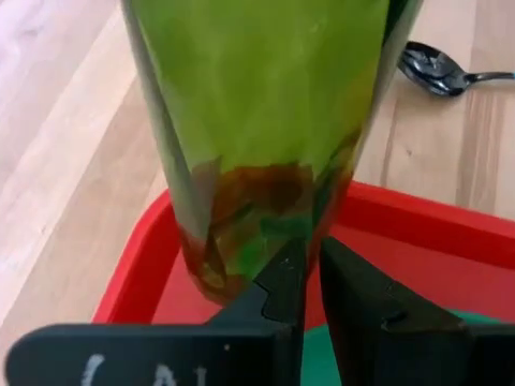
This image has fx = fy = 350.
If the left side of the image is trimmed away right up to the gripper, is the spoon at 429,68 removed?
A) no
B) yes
A)
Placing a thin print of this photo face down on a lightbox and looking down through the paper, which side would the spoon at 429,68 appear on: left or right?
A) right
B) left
B)
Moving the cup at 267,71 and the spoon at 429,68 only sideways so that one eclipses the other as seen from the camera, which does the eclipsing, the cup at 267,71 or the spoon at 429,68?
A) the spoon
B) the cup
B)
